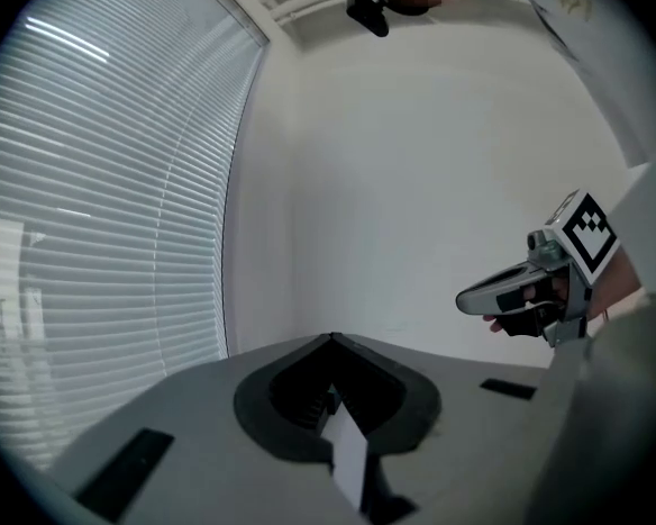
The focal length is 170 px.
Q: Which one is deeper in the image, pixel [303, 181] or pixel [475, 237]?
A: pixel [303, 181]
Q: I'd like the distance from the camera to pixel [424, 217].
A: 18.6 inches
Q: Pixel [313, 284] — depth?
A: 23.6 inches
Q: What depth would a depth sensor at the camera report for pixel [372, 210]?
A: 21.0 inches
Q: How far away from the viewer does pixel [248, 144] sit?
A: 17.4 inches
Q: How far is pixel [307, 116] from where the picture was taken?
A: 26.0 inches
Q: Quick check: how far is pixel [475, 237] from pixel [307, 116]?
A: 34.6 inches
